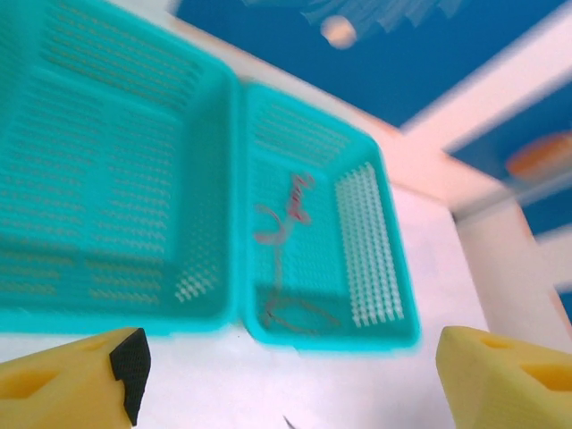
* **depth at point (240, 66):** 0.48 meters
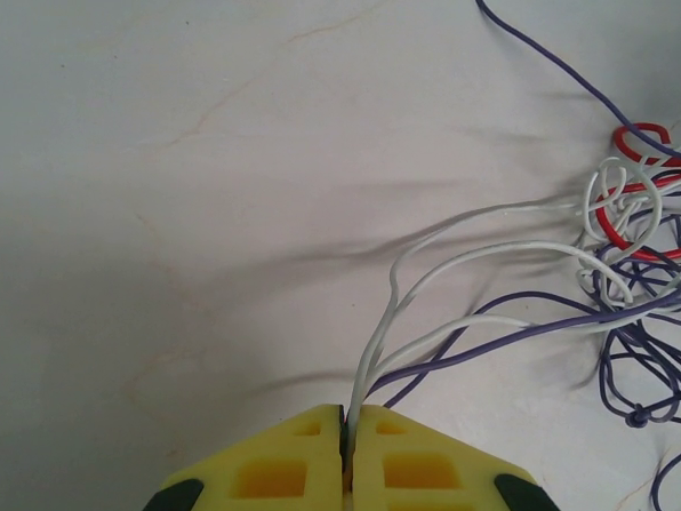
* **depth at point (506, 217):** 0.16 meters
